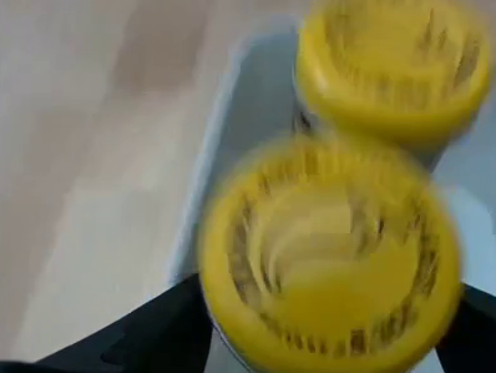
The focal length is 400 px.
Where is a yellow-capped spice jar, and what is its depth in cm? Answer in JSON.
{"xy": [329, 247], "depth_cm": 7.0}
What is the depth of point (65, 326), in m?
0.175
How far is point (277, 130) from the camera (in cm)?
16.9
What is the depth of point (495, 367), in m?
0.075
